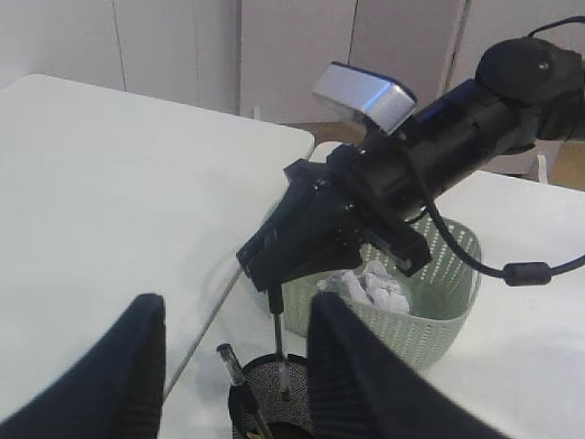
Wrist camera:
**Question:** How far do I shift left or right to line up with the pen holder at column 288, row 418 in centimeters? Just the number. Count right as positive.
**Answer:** +4.7

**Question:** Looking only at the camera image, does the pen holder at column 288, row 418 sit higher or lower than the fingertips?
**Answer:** lower

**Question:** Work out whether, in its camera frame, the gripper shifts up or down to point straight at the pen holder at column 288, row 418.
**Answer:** down

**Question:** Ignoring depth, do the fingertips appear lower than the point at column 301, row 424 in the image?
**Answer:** no

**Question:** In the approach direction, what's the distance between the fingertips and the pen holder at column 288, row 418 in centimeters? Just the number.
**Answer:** 27.2

